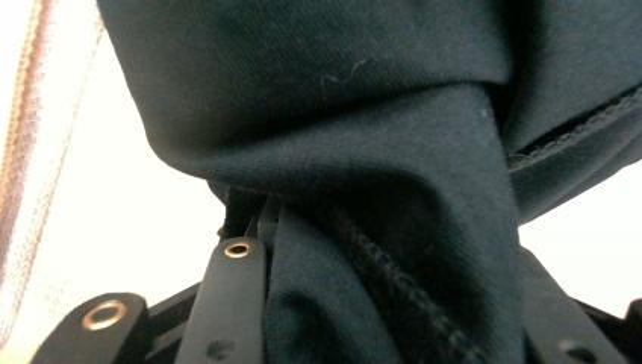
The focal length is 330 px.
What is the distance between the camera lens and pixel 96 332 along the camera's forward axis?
57 mm

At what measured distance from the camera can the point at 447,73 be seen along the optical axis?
2.32 inches

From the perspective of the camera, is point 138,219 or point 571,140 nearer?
point 571,140

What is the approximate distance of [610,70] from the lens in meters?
0.067

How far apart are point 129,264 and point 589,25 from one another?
0.173m

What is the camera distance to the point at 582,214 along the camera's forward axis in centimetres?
19.5

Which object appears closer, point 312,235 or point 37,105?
point 312,235

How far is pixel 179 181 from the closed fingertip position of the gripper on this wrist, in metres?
0.094

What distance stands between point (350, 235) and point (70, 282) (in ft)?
0.446

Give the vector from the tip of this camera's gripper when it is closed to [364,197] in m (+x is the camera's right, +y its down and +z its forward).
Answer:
(-0.001, -0.004, -0.045)

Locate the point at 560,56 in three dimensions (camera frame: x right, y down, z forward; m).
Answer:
(0.046, -0.024, 0.063)

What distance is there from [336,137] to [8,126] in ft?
0.586

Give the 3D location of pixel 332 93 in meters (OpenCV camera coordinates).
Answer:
(0.002, -0.016, 0.061)

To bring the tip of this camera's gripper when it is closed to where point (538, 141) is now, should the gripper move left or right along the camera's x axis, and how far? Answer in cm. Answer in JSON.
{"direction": "right", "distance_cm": 4.1}

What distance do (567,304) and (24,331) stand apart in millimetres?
177

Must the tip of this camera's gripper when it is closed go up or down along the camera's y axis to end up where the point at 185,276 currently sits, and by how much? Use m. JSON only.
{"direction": "down", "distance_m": 0.035}

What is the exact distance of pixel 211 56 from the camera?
6.1 centimetres

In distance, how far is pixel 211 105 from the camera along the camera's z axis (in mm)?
66

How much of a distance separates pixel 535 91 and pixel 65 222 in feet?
0.597

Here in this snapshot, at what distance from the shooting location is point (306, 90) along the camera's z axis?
0.061 meters

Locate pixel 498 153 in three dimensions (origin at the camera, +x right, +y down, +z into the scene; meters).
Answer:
(0.034, -0.005, 0.062)

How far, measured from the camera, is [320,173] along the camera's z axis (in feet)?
0.211

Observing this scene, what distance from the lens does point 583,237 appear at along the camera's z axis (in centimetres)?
19.1

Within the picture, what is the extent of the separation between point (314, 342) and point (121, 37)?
0.070 meters

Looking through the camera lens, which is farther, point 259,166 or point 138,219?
point 138,219
